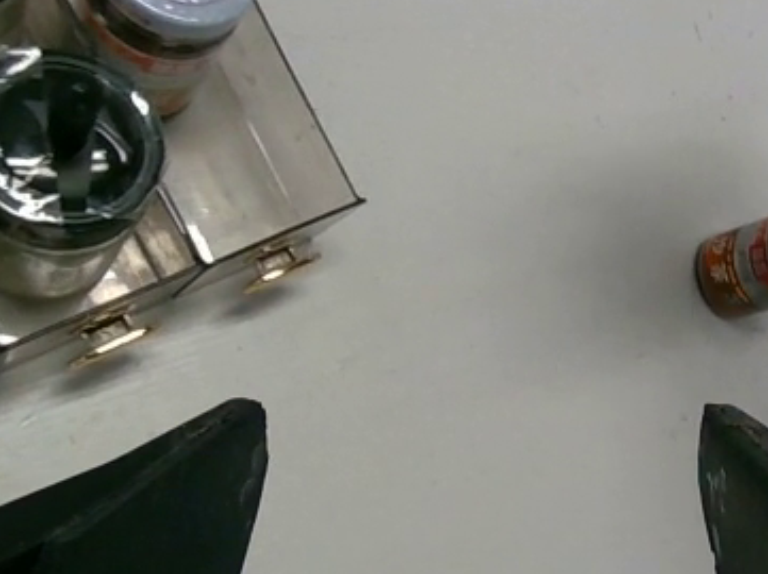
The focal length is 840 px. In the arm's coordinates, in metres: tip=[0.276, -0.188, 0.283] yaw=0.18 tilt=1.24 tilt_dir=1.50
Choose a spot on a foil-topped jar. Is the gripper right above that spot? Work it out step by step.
Foil-topped jar: at (58, 143)
Spot straight below the gripper: (143, 499)
Error right in the image ≈ -0.063 m
Error up in the image ≈ 0.102 m
Image right, in the arm's axes = (cos(yaw), sin(yaw)) = (cos(0.18), sin(0.18)) = (0.984, 0.179)
Image up, in the arm's axes = (-sin(yaw), cos(yaw)) = (-0.179, 0.984)
Move = error right · image right + error up · image up = -0.063 · (0.984, 0.179) + 0.102 · (-0.179, 0.984) = (-0.080, 0.089) m
Goal = tip + move = (0.276, -0.188) + (-0.080, 0.089) = (0.196, -0.099) m
Distance to move = √((-0.080)² + 0.089²) = 0.120 m
Lined up (within 0.02 m)? 0.120 ≥ 0.02, so no
